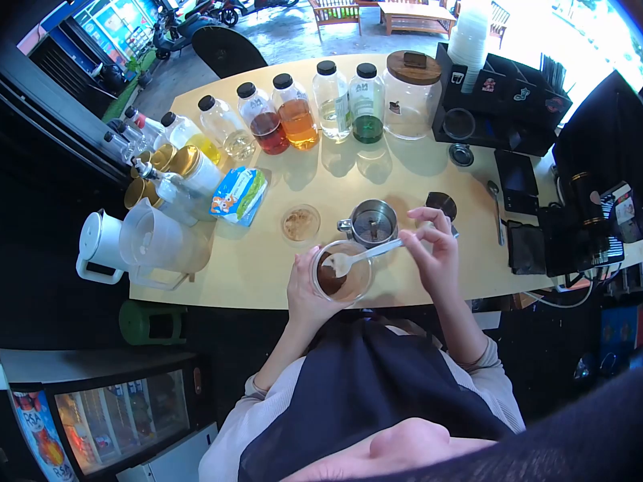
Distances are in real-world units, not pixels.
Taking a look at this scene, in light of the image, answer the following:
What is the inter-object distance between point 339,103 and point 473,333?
524mm

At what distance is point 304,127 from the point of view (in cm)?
57.5

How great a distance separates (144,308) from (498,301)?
2.101 m

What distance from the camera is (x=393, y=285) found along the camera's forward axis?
0.519 meters

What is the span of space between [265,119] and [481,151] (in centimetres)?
58.8

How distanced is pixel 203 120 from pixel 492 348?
30.74 inches

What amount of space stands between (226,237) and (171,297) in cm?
25.3

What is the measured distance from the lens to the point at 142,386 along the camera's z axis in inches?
36.06

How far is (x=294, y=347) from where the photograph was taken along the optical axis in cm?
39.6

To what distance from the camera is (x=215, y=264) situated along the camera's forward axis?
0.599m

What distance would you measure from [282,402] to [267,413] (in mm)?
25

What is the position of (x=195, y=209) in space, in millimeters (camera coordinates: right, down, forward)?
(-335, -86, 593)

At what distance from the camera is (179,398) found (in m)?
1.157

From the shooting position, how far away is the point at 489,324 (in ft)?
3.235

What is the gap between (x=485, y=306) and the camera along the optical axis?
1.039m

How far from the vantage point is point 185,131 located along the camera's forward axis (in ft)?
1.770

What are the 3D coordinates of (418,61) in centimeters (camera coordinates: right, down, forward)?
(21.2, -39.6, 40.4)

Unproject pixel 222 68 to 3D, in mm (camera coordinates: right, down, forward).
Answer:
(-499, -881, 950)
